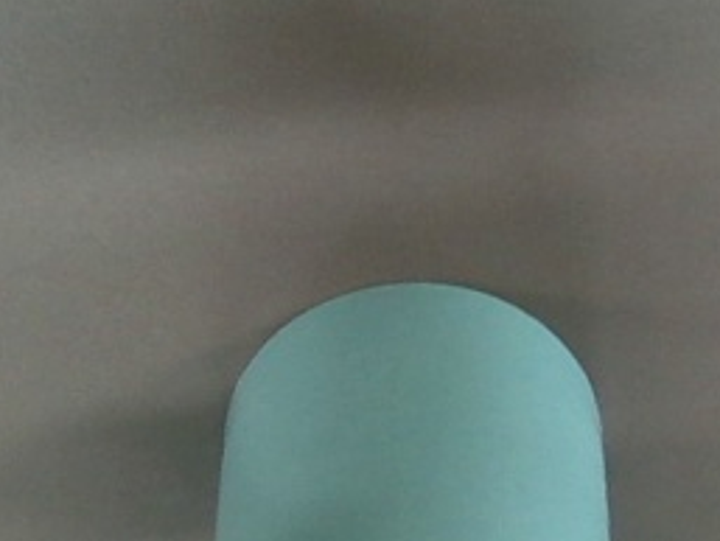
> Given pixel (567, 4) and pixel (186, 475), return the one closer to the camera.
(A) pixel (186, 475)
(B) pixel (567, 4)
B
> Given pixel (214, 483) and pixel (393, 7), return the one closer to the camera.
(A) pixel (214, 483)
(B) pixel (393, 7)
B
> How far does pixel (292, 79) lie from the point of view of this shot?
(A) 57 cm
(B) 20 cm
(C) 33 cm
B
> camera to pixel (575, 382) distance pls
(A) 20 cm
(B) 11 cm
A
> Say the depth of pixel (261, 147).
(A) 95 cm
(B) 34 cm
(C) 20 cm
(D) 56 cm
C
